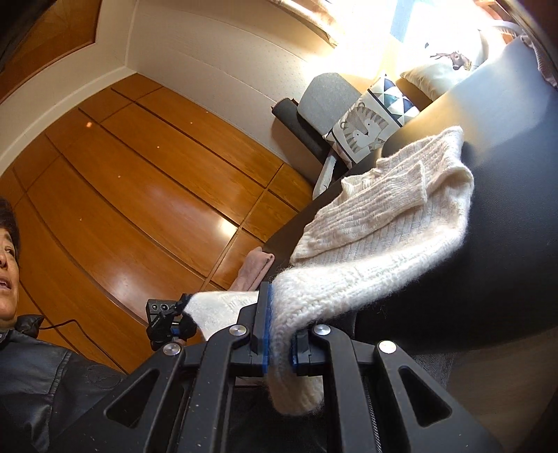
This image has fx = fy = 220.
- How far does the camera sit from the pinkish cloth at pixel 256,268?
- 844 mm
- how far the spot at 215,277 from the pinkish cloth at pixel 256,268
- 389 mm
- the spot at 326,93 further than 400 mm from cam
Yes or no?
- yes
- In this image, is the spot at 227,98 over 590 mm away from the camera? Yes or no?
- yes
